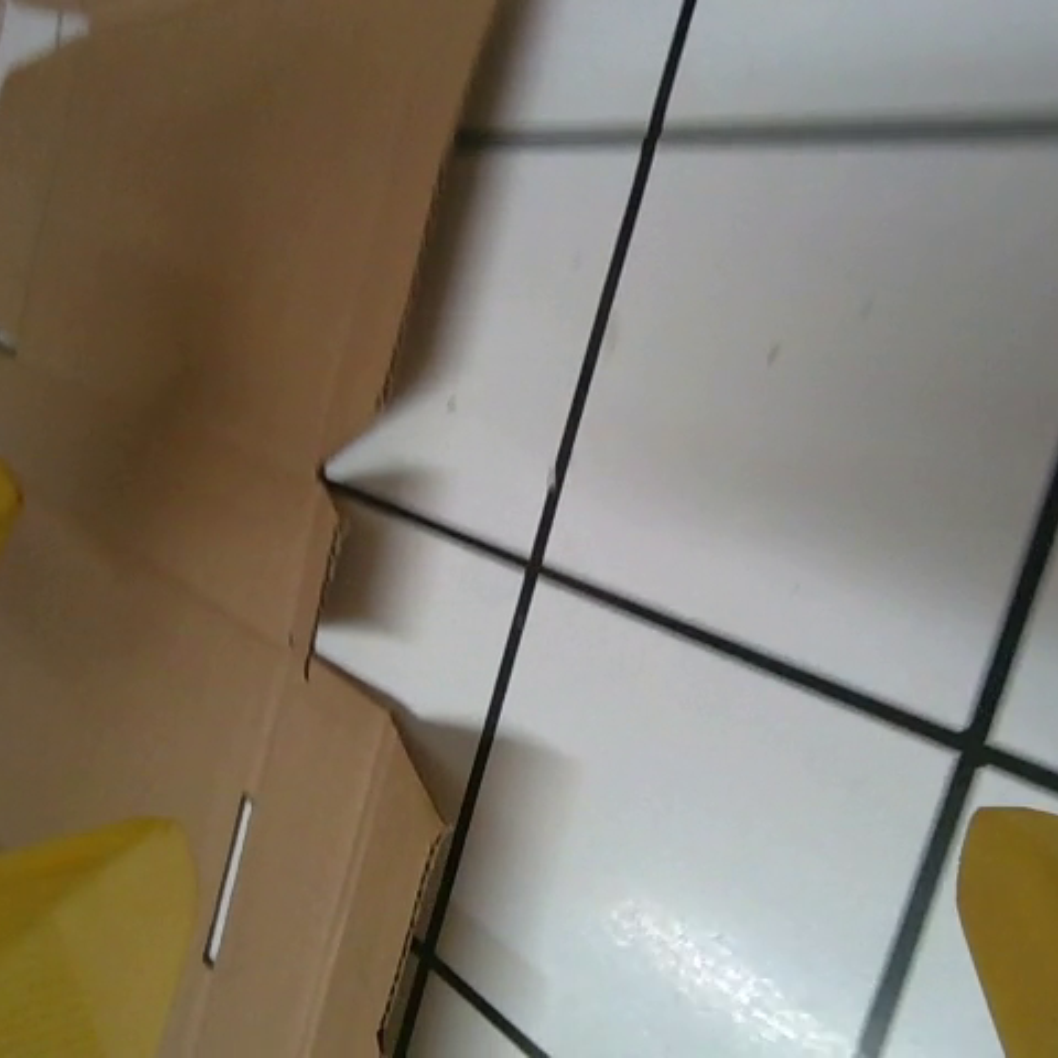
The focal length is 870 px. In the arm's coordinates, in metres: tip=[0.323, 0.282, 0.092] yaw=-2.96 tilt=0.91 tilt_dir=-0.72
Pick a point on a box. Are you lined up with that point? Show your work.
Box: pixel (206, 197)
Spot straight below the gripper: (848, 799)
Gap right in the picture: about -0.218 m
Gap up in the picture: about 0.204 m
Picture right, in the arm's axes = (cos(yaw), sin(yaw)) = (cos(-2.96), sin(-2.96)) = (-0.984, -0.181)
Picture up, in the arm's axes = (-sin(yaw), cos(yaw)) = (0.181, -0.984)
Move = gap right * picture right + gap up * picture up = -0.218 * (-0.984, -0.181) + 0.204 * (0.181, -0.984) = (0.251, -0.161) m
Target = tip + move = (0.323, 0.282) + (0.251, -0.161) = (0.574, 0.121) m
Distance to move = sqrt(0.251^2 + (-0.161)^2) = 0.298 m
Lined up (within 0.02 m)? 0.298 >= 0.02, so no
